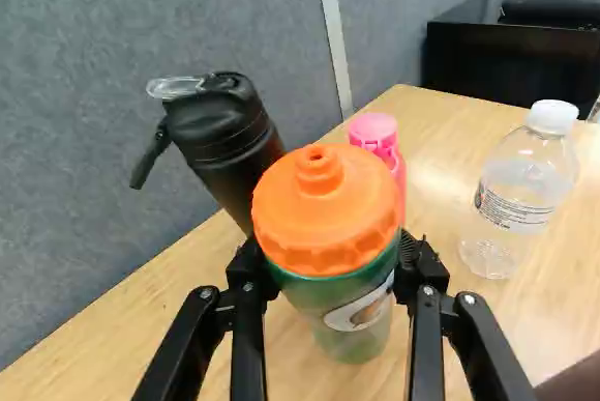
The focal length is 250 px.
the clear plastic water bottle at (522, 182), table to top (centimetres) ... 19.7
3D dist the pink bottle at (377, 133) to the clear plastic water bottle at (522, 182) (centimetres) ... 12.5
